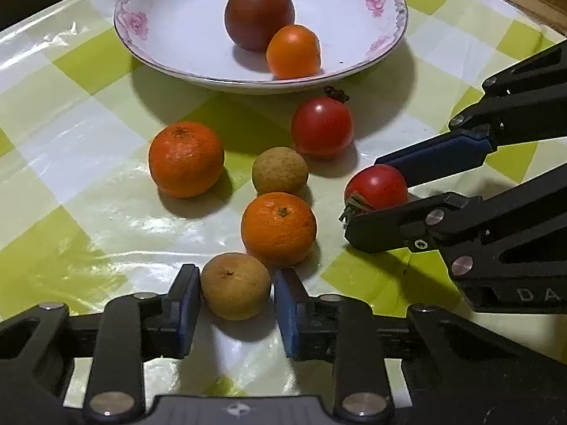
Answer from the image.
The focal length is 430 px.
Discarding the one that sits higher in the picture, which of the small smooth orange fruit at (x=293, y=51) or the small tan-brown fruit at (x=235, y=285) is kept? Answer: The small tan-brown fruit
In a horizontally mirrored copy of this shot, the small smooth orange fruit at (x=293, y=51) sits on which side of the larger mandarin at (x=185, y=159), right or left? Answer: Left
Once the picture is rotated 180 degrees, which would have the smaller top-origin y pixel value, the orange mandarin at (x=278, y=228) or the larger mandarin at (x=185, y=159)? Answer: The orange mandarin
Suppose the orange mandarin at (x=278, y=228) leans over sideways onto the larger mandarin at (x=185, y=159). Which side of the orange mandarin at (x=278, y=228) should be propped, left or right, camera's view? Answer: Left
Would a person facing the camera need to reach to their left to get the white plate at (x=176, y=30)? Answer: No
